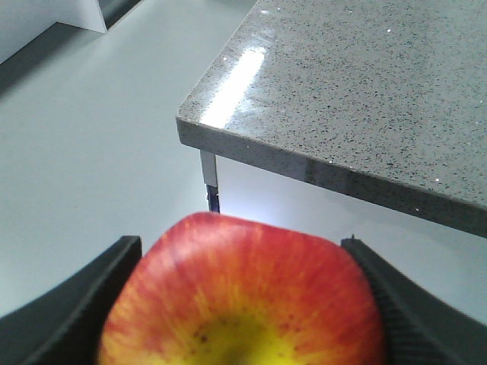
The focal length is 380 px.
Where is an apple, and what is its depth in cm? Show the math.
Location: (229, 290)
Endpoints: (123, 288), (369, 288)
Size in the image = 369 - 123 = 246 px
Real size ≈ 5.8 cm
Distance = focal length × real size / size in the image = 380 × 5.8 / 246 = 9.0 cm
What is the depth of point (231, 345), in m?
0.08
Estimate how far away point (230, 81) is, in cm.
42.0
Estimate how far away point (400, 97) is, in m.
0.40
